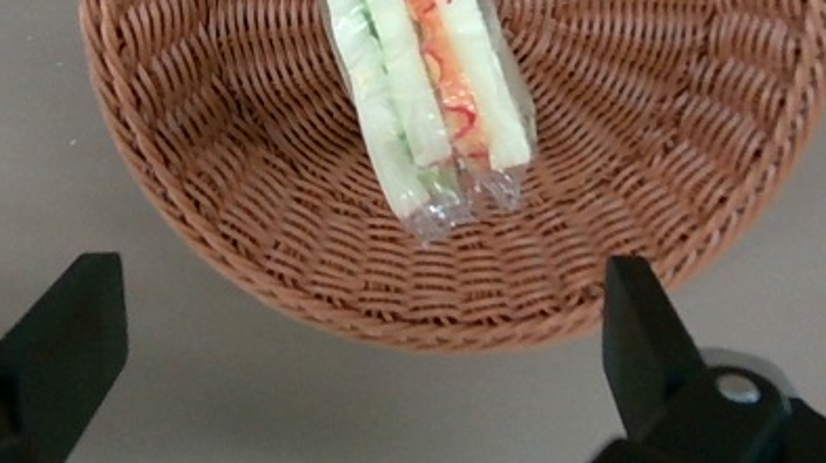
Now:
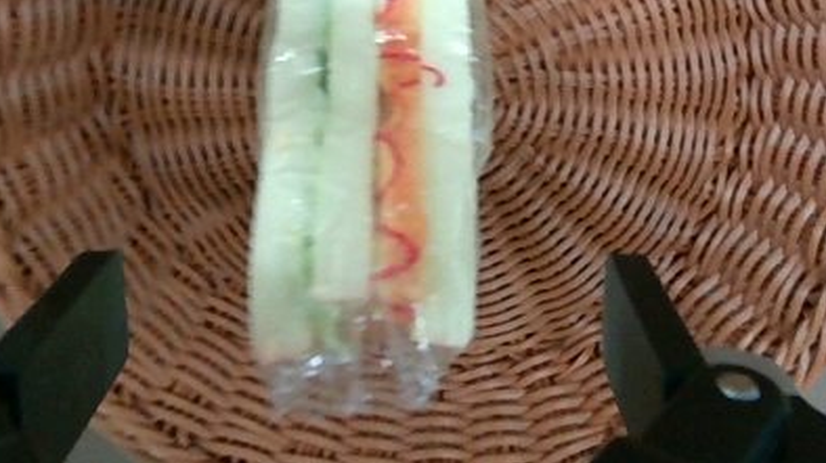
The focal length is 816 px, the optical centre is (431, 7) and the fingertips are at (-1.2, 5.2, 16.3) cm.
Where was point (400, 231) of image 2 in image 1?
[458, 106]
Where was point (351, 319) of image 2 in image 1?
[446, 171]
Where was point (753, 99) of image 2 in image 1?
out of view
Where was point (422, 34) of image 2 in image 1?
out of view
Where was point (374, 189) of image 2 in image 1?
[432, 87]
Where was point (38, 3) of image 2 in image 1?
[156, 3]
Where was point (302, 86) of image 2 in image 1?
[360, 39]
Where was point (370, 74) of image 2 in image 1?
[401, 13]
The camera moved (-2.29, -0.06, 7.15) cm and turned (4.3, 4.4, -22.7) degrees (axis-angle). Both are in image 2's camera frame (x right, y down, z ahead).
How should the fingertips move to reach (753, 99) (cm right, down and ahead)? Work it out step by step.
Match in image 1: out of view, so can't triangulate
Depth ≈ 27.8 cm
Right of the camera = (x − centre x) × depth ÷ focal length = (753 − 431) × 27.8 ÷ 816 = 11.0 cm
Down from the camera = (y − centre y) × depth ÷ focal length = (99 − 7) × 27.8 ÷ 816 = 3.1 cm
From the fingertips = (right, down, depth) − fingertips = (11.0, 3.1, 27.8) − (-1.2, 5.2, 16.3) = (12.2, -2.1, 11.5) cm
If I closed now, would that point be between the fingertips? no
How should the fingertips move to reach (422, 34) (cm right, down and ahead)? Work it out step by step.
Match in image 1: out of view, so can't triangulate
Depth ≈ 19.0 cm
Right of the camera = (x − centre x) × depth ÷ focal length = (422 − 431) × 19.0 ÷ 816 = -0.2 cm
Down from the camera = (y − centre y) × depth ÷ focal length = (34 − 7) × 19.0 ÷ 816 = 0.6 cm
From the fingertips = (right, down, depth) − fingertips = (-0.2, 0.6, 19.0) − (-1.2, 5.2, 16.3) = (1.0, -4.6, 2.7) cm
If I closed now, would that point be between the fingertips? no
